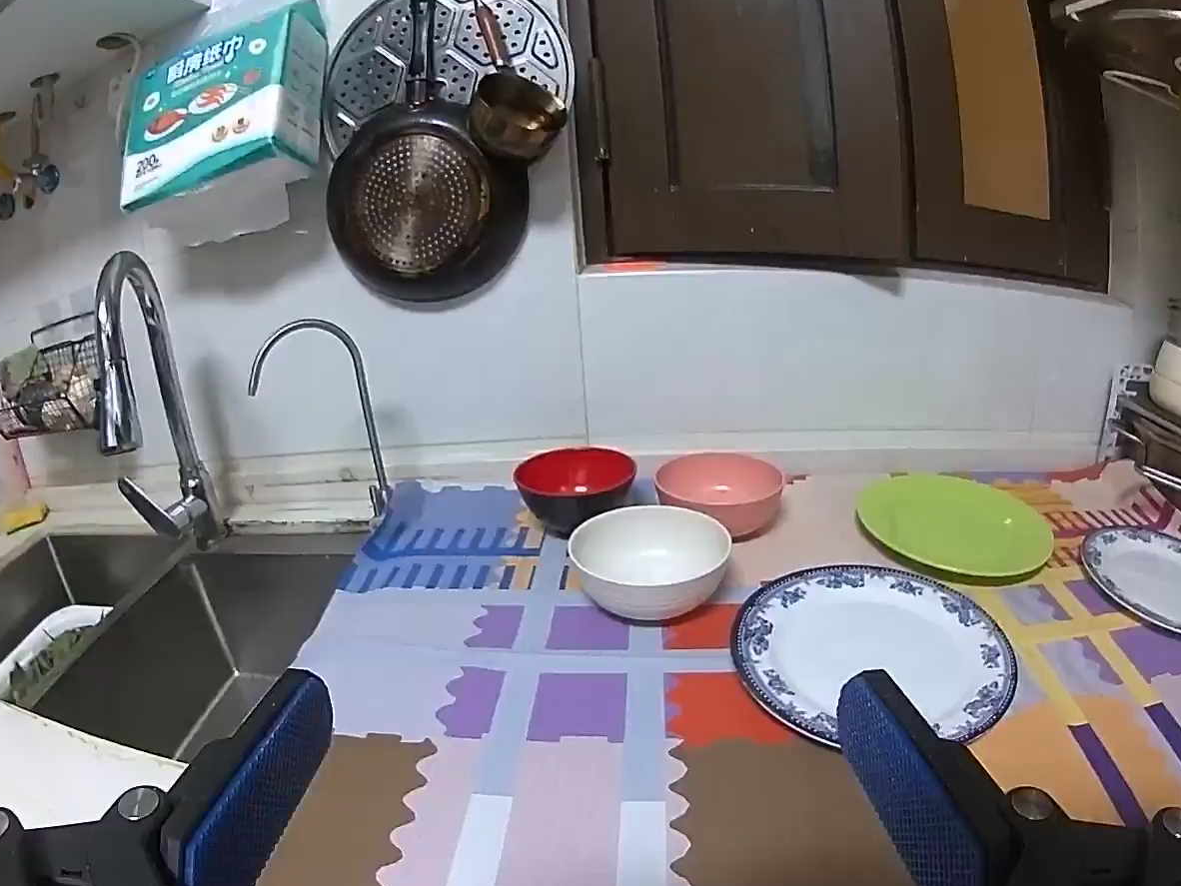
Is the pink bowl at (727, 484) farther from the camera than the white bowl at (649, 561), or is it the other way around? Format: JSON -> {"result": "pink bowl"}
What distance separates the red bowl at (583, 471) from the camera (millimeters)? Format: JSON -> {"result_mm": 612}
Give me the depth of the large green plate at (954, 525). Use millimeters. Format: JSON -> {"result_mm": 527}
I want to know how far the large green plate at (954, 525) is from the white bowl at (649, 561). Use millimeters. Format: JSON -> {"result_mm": 314}
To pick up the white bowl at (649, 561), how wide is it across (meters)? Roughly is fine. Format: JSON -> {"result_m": 0.12}
